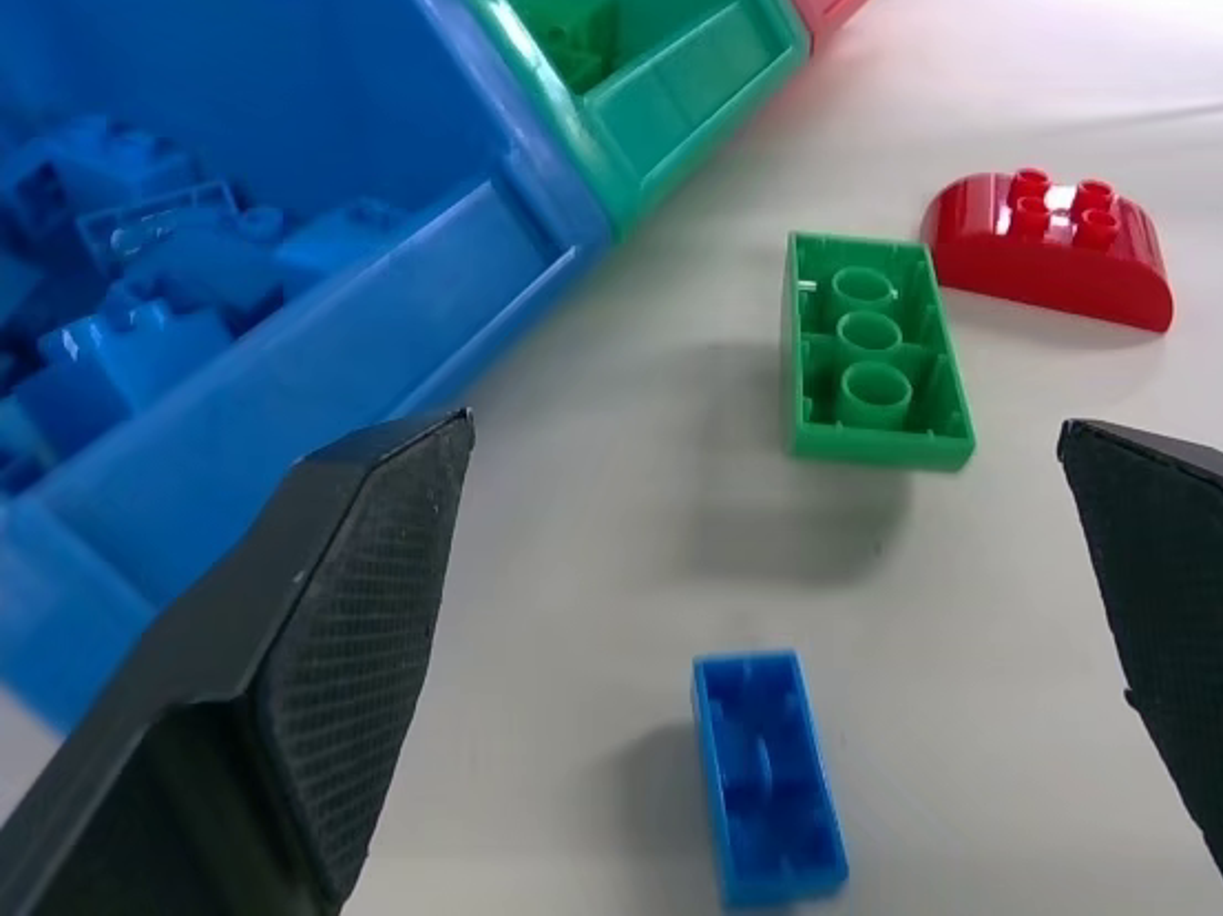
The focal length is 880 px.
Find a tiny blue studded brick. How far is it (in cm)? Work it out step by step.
Pixel: (766, 775)
Edge pixels: (706, 787), (824, 768)
Apparent size = √((824 − 706)² + (787 − 768)²) = 120 px
Physical size ≈ 1.7 cm
Depth = focal length × physical size / apparent size = 880 × 1.7 / 120 = 12.5 cm
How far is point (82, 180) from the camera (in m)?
0.204
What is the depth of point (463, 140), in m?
0.166
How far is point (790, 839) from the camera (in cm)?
12.0
